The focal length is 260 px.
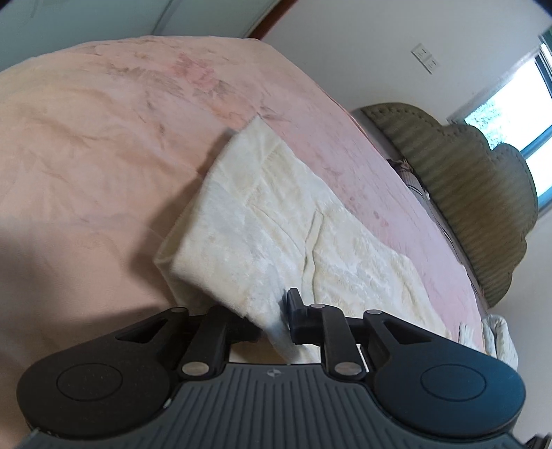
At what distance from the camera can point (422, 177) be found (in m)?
1.447

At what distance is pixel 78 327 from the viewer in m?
0.093

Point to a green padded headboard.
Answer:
[477,193]

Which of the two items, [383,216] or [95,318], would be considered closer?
[95,318]

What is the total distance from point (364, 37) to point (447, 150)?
83.9 centimetres

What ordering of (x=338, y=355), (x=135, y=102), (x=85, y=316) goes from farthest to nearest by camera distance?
(x=135, y=102), (x=85, y=316), (x=338, y=355)

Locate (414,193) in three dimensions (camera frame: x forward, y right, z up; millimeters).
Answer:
(1161, 687, 159)

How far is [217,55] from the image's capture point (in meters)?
0.346

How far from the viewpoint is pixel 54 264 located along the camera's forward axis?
98 millimetres

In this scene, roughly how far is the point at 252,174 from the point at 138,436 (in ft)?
0.652

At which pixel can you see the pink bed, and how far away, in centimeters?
(84, 155), 13.7 centimeters

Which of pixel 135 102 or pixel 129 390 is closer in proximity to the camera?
pixel 129 390

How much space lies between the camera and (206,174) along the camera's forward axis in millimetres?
204

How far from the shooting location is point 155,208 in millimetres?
160

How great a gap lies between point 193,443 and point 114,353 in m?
0.040

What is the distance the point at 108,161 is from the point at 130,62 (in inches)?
6.03

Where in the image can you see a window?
(512,113)

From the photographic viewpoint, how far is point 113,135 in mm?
160

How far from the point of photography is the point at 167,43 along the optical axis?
0.881 ft

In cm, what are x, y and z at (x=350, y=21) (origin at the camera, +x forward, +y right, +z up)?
(113.4, 42.9, 118.4)
